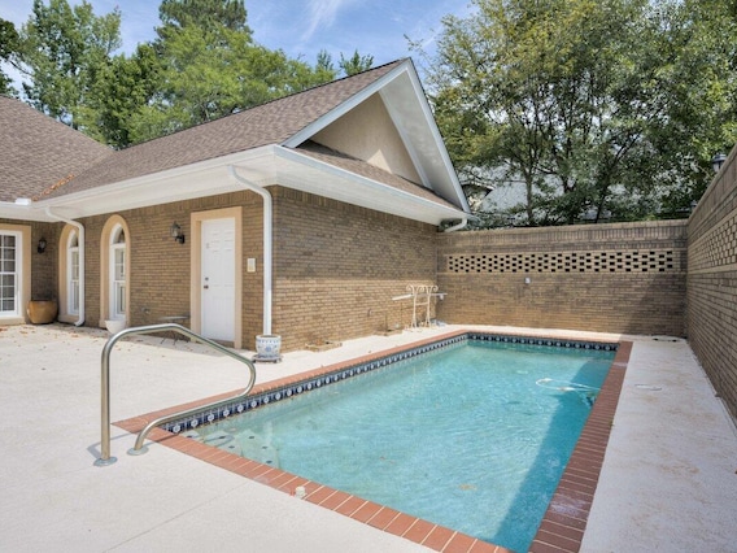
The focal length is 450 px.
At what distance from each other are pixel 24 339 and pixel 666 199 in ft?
59.6

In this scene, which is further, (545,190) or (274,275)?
(545,190)

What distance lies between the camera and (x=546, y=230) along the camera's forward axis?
461 inches

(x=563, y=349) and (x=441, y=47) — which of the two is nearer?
(x=563, y=349)

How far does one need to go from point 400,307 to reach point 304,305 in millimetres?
3707

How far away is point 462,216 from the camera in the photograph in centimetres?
1280

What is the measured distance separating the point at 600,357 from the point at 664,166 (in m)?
8.63

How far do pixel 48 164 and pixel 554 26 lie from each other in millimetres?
16347

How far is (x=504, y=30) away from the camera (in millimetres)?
16018

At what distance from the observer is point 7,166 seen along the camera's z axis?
12157 millimetres

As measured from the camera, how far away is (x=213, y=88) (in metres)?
23.1

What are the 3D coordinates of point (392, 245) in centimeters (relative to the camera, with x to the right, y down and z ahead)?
(59, -74, 1106)

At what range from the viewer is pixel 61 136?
1524cm

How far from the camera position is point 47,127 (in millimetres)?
15216

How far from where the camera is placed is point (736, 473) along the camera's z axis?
3.25 m

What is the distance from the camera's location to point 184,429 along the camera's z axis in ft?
14.8

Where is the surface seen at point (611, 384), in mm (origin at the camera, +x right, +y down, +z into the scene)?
(3102, 1382, 5771)

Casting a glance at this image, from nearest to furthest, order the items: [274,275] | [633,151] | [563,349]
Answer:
1. [274,275]
2. [563,349]
3. [633,151]

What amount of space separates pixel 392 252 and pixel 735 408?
7.56 metres

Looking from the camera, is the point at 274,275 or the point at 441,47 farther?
the point at 441,47

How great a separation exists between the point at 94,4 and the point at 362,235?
29.4m

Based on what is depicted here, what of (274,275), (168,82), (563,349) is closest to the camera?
(274,275)

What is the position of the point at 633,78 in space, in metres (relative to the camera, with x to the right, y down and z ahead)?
(8.06, -6.00, 13.75)
